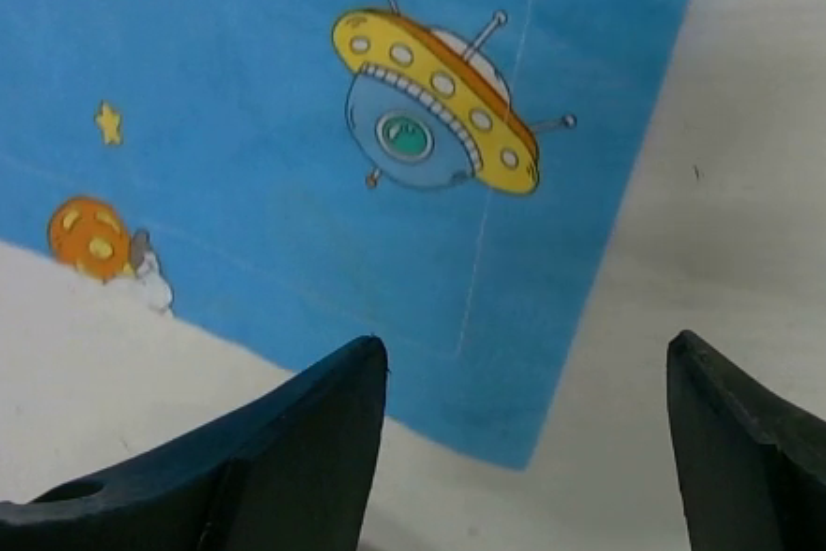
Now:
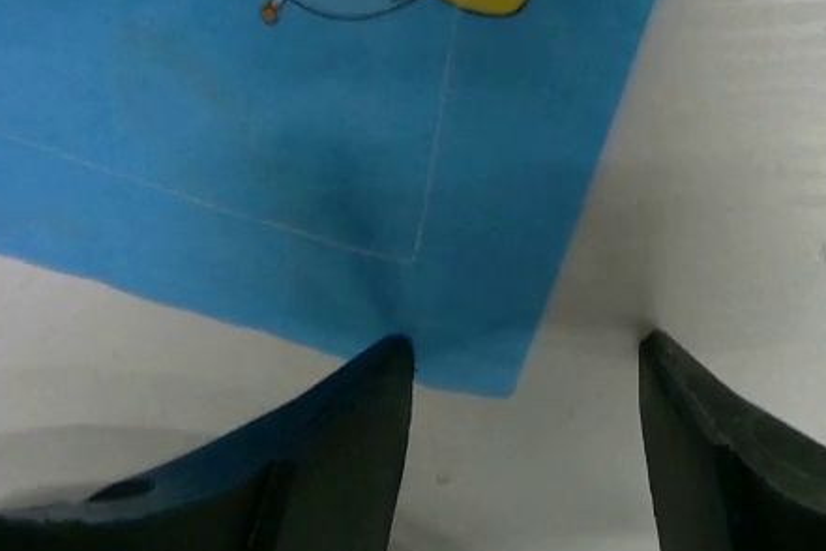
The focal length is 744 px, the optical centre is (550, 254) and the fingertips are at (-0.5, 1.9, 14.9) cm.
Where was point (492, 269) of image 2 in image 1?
[512, 370]
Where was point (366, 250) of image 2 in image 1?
[423, 345]
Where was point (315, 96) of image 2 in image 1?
[397, 237]
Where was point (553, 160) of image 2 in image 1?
[555, 296]
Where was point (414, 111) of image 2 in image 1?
[461, 252]
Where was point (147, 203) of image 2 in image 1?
[283, 297]
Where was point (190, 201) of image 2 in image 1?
[311, 298]
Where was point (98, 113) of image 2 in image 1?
[260, 235]
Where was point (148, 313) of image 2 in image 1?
[274, 372]
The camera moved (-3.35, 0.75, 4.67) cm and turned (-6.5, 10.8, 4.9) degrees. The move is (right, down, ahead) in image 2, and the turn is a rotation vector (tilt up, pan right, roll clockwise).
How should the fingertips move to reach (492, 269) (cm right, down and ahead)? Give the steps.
Same point in image 1: (512, 370)
Lens distortion: small
Without the rotation = (512, 370) rotated by (6.5, -10.8, -4.9) degrees = (376, 295)
Parallax in x = 376 - 492 = -116 px
Pixels from centre = 376 - 550 = -174 px
Depth = (focal length · move right - pixels from centre · move ahead) / parallax = (744 · (-3.35) - (-174) · 4.67) / (-116) = (-2492.4 - (-812.58)) / (-116) = -1679.82 / (-116) = 14.5 cm
Right of the camera = (x - centre x) · depth / focal length = (492 - 550) · 14.5 / 744 = -1.1 cm
Down from the camera = (y - centre y) · depth / focal length = (269 - 254) · 14.5 / 744 = 0.3 cm
Offset = (right, down, depth) - fingertips = (-1.1, 0.3, 14.5) - (-0.5, 1.9, 14.9) = (-0.6, -1.6, -0.4) cm
Between the fingers? maybe
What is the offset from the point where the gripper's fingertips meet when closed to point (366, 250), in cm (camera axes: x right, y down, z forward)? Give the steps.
Same point in image 1: (423, 345)
Lens distortion: small
Without the rotation = (423, 345) rotated by (6.5, -10.8, -4.9) degrees = (279, 280)
Parallax in x = 279 - 366 = -87 px
Pixels from centre = 279 - 550 = -271 px
Depth = (focal length · move right - pixels from centre · move ahead) / parallax = (744 · (-3.35) - (-271) · 4.67) / (-87) = (-2492.4 - (-1265.57)) / (-87) = -1226.83 / (-87) = 14.1 cm
Right of the camera = (x - centre x) · depth / focal length = (366 - 550) · 14.1 / 744 = -3.5 cm
Down from the camera = (y - centre y) · depth / focal length = (250 - 254) · 14.1 / 744 = -0.1 cm
Offset = (right, down, depth) - fingertips = (-3.5, -0.1, 14.1) - (-0.5, 1.9, 14.9) = (-3.0, -2.0, -0.8) cm
Between the fingers? no
